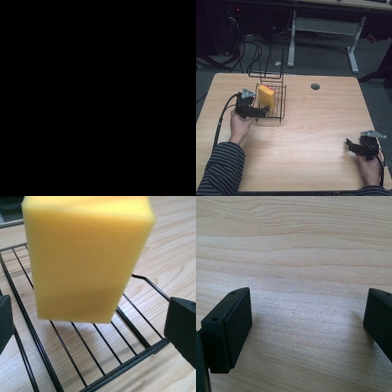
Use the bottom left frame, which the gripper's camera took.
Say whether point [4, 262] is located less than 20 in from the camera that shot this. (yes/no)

Yes.

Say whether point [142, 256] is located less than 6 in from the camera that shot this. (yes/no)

No.

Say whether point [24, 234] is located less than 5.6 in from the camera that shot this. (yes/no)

No.

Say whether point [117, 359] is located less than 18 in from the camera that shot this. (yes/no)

Yes.

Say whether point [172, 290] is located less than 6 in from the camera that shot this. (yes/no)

No.

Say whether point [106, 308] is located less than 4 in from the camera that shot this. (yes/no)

No.

